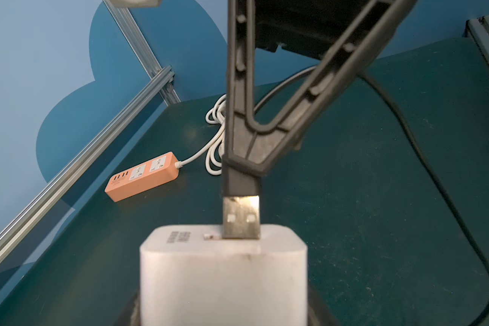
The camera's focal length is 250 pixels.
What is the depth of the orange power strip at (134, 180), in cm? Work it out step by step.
Real size ≈ 14.9 cm
Opposite edges: (106, 192), (175, 164)
Size in pixels = √((175 − 106)² + (192 − 164)²) = 74 px
Depth = focal length × real size / size in pixels = 250 × 14.9 / 74 = 50.3 cm
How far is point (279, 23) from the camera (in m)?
0.095
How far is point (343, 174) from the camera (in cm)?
32.5
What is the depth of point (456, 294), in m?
0.202
